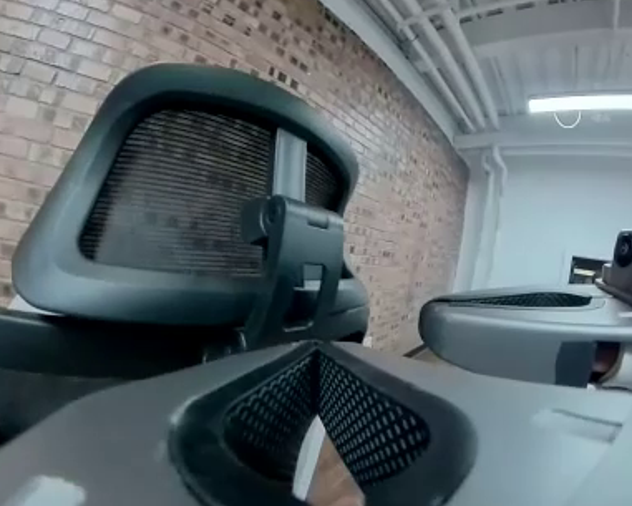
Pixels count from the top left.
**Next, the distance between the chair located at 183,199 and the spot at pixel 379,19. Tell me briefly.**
Roughly 80.5 inches in a straight line.

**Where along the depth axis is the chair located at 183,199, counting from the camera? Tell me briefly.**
Roughly 6.6 inches from the viewpoint.

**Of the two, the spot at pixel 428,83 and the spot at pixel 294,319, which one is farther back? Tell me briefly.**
That's the spot at pixel 428,83.

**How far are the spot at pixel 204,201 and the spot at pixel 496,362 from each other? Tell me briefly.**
Around 7.8 inches.

